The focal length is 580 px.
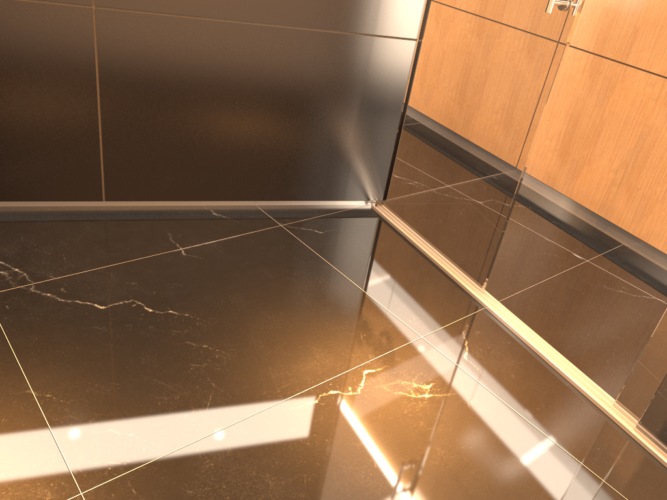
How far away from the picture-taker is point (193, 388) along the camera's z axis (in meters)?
1.90

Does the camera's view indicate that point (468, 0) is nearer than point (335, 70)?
Yes

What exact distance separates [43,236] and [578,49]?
121 inches

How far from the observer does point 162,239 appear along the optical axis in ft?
8.72

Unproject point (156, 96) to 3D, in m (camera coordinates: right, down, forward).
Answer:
(-0.79, -0.69, 2.59)

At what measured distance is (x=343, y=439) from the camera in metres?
1.82

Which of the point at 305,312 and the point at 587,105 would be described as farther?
the point at 587,105

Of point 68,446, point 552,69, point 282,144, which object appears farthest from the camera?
point 282,144

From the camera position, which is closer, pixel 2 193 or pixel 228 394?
pixel 228 394

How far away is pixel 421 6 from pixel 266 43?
77 centimetres

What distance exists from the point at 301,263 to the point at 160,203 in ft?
2.73

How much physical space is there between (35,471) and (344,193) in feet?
6.69

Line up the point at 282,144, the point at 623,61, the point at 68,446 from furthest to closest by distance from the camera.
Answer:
the point at 623,61
the point at 282,144
the point at 68,446

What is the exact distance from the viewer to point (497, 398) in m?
2.09

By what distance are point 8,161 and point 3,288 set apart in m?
0.66

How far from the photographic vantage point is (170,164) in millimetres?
2777

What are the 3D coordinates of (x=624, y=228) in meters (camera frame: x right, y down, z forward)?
(1.67, -0.12, 3.30)

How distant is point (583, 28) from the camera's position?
337cm

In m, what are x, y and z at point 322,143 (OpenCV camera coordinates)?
(-0.06, -0.55, 2.97)

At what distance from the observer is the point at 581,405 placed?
2123mm

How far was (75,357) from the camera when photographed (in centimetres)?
194

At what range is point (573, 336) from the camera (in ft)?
8.19

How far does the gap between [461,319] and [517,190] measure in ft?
1.95
